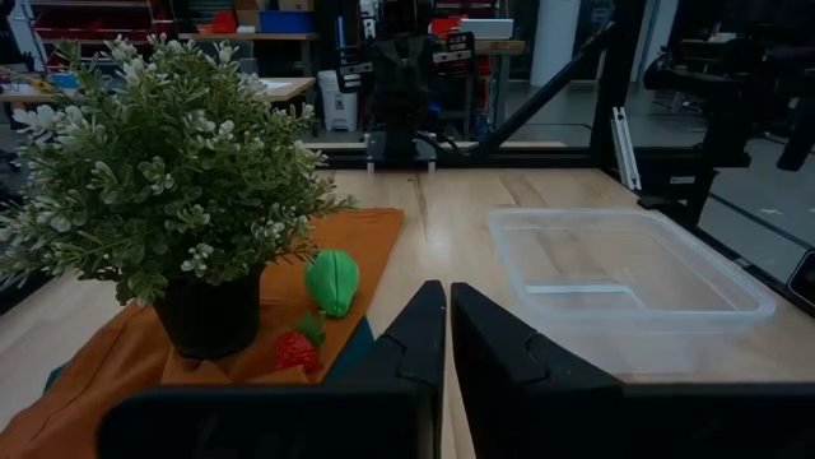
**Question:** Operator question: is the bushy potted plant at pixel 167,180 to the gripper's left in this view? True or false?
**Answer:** true

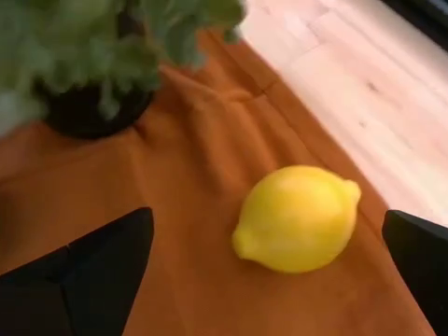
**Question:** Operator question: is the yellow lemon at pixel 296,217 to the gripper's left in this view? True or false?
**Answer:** false

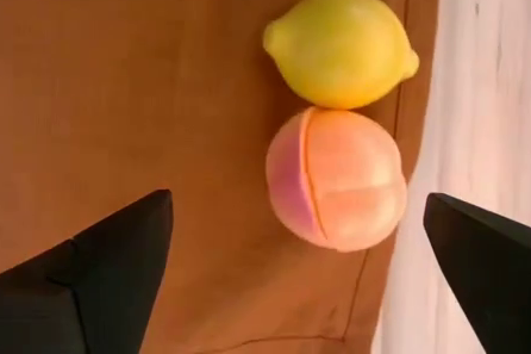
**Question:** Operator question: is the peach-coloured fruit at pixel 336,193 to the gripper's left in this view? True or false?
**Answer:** false

